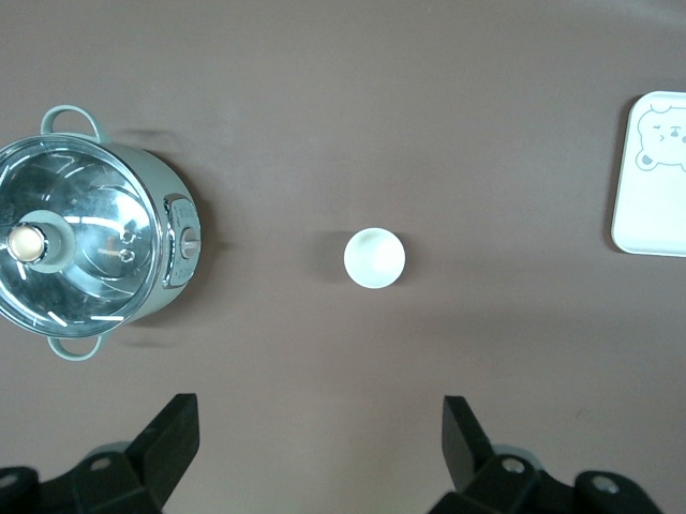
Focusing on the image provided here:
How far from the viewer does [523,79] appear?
0.571 meters

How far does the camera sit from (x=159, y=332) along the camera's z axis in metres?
0.638

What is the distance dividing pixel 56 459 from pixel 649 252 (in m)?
0.966

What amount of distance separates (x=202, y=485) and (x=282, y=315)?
1.039ft

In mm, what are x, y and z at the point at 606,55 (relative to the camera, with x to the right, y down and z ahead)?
(356, -283, 564)

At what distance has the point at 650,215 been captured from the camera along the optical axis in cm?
58.0

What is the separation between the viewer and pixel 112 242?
0.520 m

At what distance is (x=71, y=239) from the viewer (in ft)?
1.520

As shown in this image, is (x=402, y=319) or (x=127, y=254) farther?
(x=402, y=319)

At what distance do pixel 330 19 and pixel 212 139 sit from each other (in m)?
0.235

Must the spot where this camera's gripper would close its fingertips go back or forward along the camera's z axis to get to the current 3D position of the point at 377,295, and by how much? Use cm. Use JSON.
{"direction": "forward", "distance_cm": 45.3}

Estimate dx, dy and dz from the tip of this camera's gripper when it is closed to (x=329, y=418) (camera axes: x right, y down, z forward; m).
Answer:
(-0.016, 0.181, 0.480)

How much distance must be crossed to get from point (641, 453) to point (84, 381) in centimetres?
87.5

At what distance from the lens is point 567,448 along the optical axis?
636mm

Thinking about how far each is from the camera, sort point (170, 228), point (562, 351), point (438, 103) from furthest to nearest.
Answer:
point (562, 351)
point (438, 103)
point (170, 228)

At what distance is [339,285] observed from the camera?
61.8 centimetres

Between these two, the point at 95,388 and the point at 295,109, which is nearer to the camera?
the point at 295,109

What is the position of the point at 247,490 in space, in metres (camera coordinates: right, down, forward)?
(-0.160, 0.371, 0.666)

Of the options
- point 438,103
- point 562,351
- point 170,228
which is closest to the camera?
point 170,228

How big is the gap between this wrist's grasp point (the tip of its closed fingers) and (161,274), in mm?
399

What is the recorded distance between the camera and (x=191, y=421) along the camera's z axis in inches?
5.76

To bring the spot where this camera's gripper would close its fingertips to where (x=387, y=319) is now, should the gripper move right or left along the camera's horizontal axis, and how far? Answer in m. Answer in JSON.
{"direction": "right", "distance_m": 0.072}

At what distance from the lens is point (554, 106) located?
57.5cm

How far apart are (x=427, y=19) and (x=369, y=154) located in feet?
0.649

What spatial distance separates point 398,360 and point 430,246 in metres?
0.178

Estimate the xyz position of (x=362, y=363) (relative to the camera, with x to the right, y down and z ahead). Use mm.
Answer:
(25, 155, 631)
